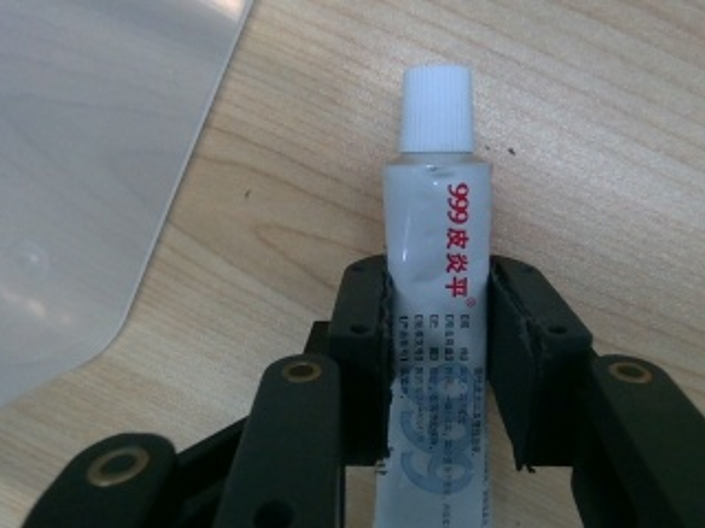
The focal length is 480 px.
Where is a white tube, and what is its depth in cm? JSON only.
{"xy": [432, 487], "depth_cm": 8.6}
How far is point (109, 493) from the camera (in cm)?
5.1
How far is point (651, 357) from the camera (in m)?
0.111
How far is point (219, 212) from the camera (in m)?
0.114
